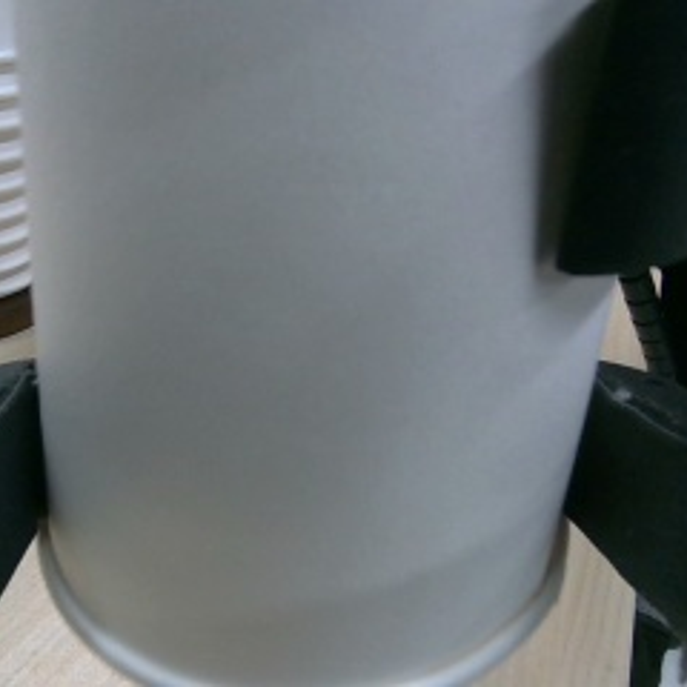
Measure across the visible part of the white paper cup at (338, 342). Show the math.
Actual size ≈ 6.2 cm
Opposite edges: (38, 342), (599, 342)
Size in the image = 599 − 38 = 561 px
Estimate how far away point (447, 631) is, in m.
0.070
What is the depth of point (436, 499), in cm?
6.3
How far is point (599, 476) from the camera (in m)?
0.080
